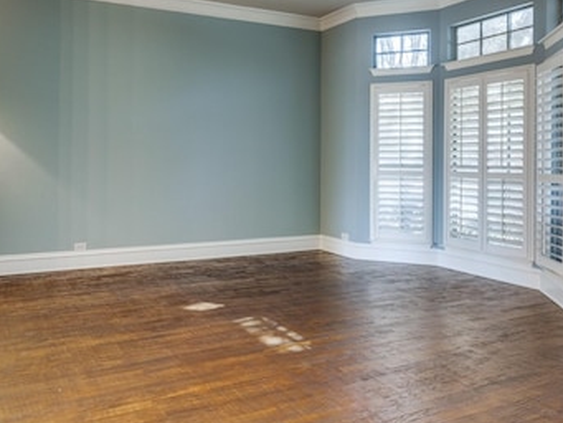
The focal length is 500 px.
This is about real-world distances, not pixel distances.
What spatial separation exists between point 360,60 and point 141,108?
2773 mm

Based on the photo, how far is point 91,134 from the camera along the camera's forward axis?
5136 mm

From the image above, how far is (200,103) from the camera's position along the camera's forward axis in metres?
5.84

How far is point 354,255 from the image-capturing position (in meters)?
6.46

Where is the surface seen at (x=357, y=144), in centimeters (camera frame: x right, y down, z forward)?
(90, -85, 639)

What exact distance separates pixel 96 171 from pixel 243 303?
2.27m

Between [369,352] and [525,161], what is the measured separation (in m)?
2.84

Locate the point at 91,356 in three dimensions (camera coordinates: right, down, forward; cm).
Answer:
(-118, 89, 301)

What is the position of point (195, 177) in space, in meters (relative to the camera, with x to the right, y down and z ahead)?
(-1.05, -0.41, 5.88)

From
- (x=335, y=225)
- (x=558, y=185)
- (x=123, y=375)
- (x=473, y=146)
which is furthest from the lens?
(x=335, y=225)

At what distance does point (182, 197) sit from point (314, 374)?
3302mm

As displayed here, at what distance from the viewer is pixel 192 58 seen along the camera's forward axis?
5723 mm

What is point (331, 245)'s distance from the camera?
22.3 ft

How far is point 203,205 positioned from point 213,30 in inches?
84.3

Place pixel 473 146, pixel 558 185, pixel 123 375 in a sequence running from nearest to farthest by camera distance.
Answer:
pixel 123 375 < pixel 558 185 < pixel 473 146

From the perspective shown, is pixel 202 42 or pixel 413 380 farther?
pixel 202 42

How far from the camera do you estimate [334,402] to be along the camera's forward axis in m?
2.69

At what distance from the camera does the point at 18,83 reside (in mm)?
4637

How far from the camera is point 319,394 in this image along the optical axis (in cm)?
276

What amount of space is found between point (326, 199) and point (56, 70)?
3.78 meters

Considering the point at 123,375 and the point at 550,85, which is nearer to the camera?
the point at 123,375

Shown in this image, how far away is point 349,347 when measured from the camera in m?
3.44

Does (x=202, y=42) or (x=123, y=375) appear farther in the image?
(x=202, y=42)
